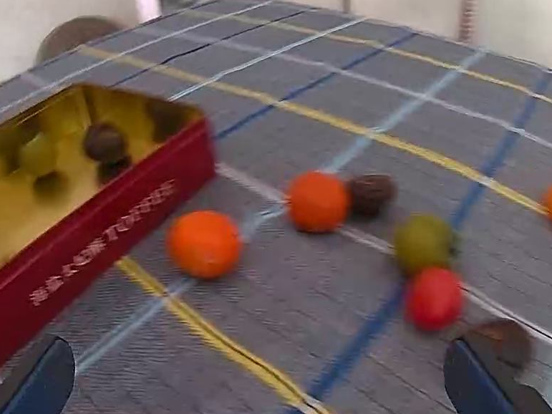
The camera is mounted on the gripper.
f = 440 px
Once the picture is given a quarter turn to the right, is the green fruit at column 422, row 242 positioned higher or lower than the small orange fruit at column 318, row 197?
Answer: Lower
If the image is read out row by row starting from the top, is the red tomato at column 434, row 300 reached after the small orange fruit at column 318, row 197?
Answer: Yes
Which of the small orange fruit at column 318, row 197 or the red tomato at column 434, row 300 leaves more empty space between itself and the top of the image?
Answer: The red tomato
Suppose the red tomato at column 434, row 300 gets flicked horizontally so it leaves the picture as soon as possible. Does it go right or left?
Answer: Right
Scanning the image like a line of Arabic text, which would you come to first, the red tomato at column 434, row 300 or the small orange fruit at column 318, row 197?
Answer: The red tomato
